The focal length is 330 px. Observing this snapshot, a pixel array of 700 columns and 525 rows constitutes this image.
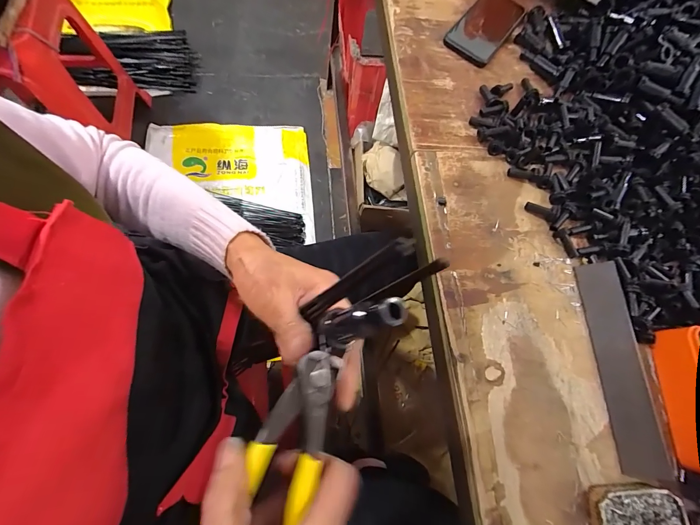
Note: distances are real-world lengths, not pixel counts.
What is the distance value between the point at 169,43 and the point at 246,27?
316 millimetres

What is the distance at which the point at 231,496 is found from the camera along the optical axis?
16.5 cm

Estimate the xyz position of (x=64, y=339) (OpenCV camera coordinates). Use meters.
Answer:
(-0.158, 0.043, 0.183)

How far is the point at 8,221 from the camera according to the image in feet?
0.53

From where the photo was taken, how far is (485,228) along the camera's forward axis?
0.40 m

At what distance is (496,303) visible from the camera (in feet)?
1.23

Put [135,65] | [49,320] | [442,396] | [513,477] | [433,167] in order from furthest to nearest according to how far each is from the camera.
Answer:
1. [135,65]
2. [442,396]
3. [433,167]
4. [513,477]
5. [49,320]

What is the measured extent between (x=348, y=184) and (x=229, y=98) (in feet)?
2.03

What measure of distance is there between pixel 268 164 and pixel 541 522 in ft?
3.83

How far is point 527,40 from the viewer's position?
504 millimetres

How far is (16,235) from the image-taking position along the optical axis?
16.6cm

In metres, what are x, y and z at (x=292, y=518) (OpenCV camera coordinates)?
(-0.031, 0.138, 0.179)

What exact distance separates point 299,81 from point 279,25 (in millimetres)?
286

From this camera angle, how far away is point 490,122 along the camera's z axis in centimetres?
44.2

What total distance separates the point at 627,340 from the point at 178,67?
1509 millimetres

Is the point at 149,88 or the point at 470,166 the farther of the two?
the point at 149,88

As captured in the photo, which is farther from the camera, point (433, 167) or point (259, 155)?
point (259, 155)

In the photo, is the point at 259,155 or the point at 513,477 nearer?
the point at 513,477

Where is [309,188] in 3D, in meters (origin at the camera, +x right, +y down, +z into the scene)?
(-0.151, -0.273, 1.224)

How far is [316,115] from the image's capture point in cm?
131.9

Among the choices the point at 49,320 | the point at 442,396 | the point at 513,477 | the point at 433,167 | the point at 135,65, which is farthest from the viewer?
the point at 135,65

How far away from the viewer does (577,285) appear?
0.39m

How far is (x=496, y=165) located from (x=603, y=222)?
145 mm
